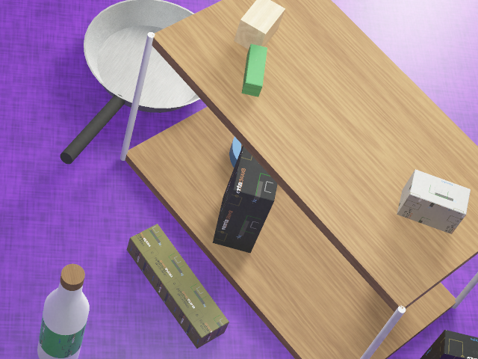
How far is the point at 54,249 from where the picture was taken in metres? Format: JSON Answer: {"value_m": 1.65}
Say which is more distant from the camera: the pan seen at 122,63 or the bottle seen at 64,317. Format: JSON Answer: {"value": "pan"}
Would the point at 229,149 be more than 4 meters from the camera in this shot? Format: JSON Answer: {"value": false}
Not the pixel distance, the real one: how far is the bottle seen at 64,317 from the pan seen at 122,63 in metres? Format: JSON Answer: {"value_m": 0.59}
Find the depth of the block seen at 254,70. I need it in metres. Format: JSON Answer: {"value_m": 1.49}
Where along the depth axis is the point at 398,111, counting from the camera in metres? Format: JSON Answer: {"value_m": 1.54}
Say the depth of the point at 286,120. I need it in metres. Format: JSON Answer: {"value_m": 1.48}
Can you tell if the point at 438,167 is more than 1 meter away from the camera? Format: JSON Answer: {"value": true}
